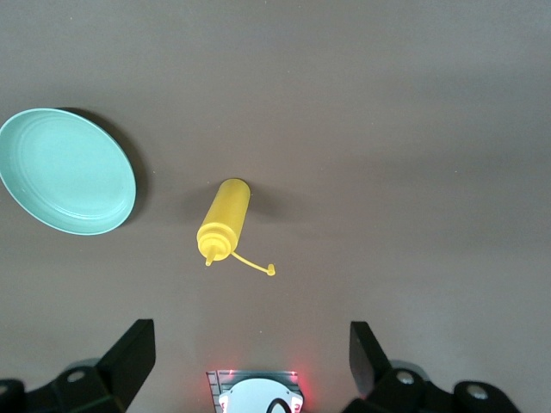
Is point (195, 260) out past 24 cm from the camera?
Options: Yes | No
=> Yes
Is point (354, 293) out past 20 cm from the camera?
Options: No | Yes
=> Yes
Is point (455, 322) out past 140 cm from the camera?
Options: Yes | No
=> No
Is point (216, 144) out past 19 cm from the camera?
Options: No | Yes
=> Yes
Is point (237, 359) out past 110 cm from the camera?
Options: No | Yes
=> No
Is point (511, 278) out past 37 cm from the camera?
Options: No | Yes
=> Yes
